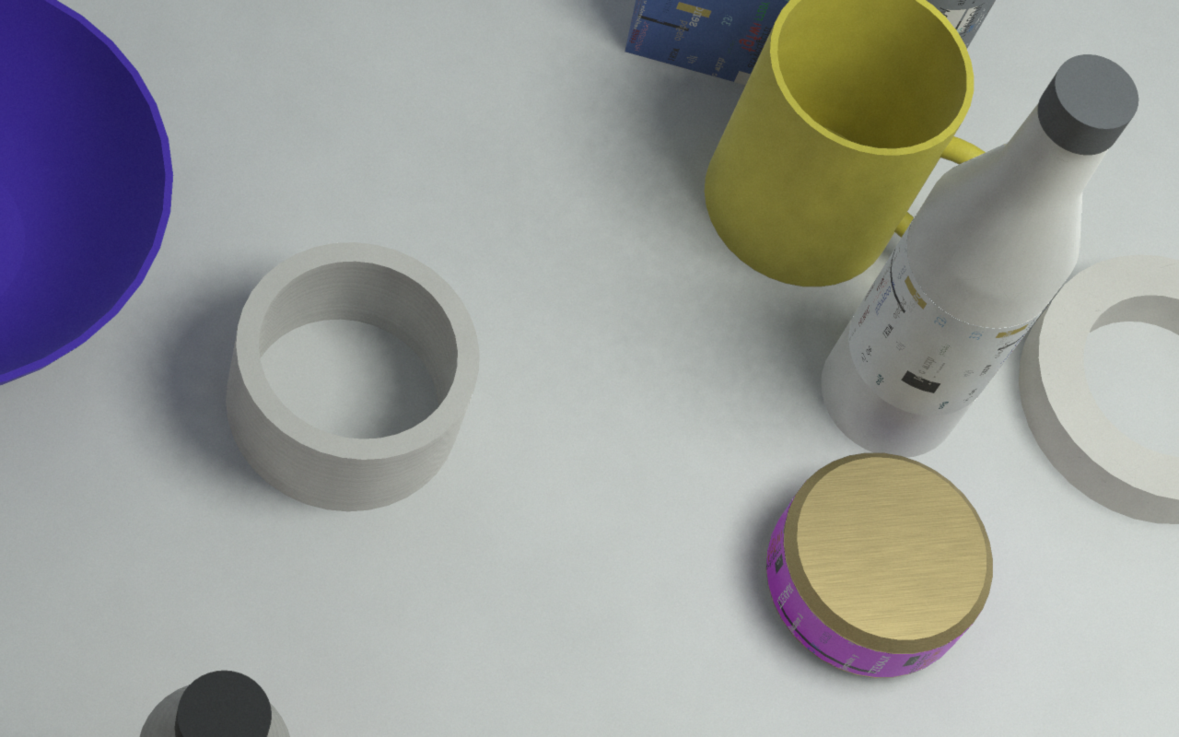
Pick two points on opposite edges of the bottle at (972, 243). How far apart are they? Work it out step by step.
Actual size ≈ 5.8 cm
Edge pixels: (922, 206), (1049, 300)
Apparent size = √((1049 − 922)² + (300 − 206)²) = 158 px
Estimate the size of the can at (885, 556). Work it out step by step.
Actual size ≈ 8.8 cm
Edge pixels: (815, 655), (943, 476)
Apparent size = √((943 − 815)² + (655 − 476)²) = 220 px
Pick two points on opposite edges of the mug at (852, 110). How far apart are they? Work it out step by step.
Actual size ≈ 13.3 cm
Edge pixels: (724, 241), (945, 17)
Apparent size = √((945 − 724)² + (241 − 17)²) = 315 px
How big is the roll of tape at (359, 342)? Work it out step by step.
Actual size ≈ 10.4 cm
Edge pixels: (316, 506), (385, 247)
Apparent size = √((385 − 316)² + (506 − 247)²) = 268 px
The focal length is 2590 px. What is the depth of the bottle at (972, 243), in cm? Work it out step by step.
Distance = focal length × actual size / apparent size = 2590 × 5.8 / 158 = 95.1 cm
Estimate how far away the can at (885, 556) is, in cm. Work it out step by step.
Distance = focal length × actual size / apparent size = 2590 × 8.8 / 220 = 103.6 cm
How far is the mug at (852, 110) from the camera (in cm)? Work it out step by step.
Distance = focal length × actual size / apparent size = 2590 × 13.3 / 315 = 109.4 cm
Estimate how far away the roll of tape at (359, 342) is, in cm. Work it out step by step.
Distance = focal length × actual size / apparent size = 2590 × 10.4 / 268 = 100.5 cm
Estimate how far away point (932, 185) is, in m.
1.133
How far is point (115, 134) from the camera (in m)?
1.022
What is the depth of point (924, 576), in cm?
100.5
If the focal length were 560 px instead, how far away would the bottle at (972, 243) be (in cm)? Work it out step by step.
Distance = focal length × actual size / apparent size = 560 × 5.8 / 158 = 20.6 cm
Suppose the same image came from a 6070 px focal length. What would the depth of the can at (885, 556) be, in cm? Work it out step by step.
Distance = focal length × actual size / apparent size = 6070 × 8.8 / 220 = 242.8 cm
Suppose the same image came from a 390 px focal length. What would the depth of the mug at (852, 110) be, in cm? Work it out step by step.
Distance = focal length × actual size / apparent size = 390 × 13.3 / 315 = 16.5 cm
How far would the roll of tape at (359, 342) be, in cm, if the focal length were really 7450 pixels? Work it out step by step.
Distance = focal length × actual size / apparent size = 7450 × 10.4 / 268 = 289.1 cm
